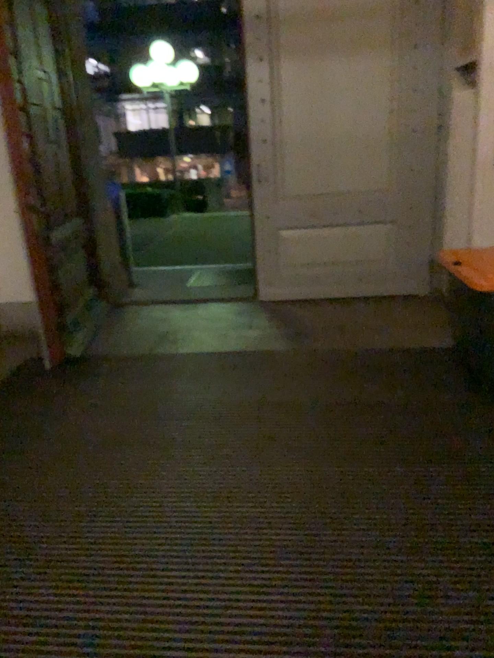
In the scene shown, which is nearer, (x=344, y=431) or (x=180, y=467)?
(x=180, y=467)

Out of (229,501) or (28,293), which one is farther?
(28,293)

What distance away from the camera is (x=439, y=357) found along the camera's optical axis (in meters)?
3.62

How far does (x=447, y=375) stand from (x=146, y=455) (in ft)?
6.07

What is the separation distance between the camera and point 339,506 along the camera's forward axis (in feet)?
7.39

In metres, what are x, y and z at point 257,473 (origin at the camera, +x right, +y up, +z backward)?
(0.05, -0.69, -2.52)

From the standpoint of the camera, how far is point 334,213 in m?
4.72

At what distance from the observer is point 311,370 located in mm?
3574

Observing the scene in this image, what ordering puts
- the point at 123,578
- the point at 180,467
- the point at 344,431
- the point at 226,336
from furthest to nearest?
the point at 226,336 > the point at 344,431 > the point at 180,467 > the point at 123,578

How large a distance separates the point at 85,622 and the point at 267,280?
353 cm

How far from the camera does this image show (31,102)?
11.1 ft

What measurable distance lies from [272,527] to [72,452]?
3.87 feet

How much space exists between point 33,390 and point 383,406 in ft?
7.18

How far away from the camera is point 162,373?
3.68 m

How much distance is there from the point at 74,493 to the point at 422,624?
4.98ft

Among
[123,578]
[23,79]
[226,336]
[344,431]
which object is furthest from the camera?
[226,336]

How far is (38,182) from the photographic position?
3.48m

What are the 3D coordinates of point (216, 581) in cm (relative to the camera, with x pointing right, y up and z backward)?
(-10, -90, -191)

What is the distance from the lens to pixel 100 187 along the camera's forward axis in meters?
4.74

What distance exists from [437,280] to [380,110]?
150cm

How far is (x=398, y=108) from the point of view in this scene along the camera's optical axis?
4.39 meters

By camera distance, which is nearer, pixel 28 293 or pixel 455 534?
pixel 455 534

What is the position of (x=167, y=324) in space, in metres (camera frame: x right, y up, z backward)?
(-0.66, -0.02, -4.66)
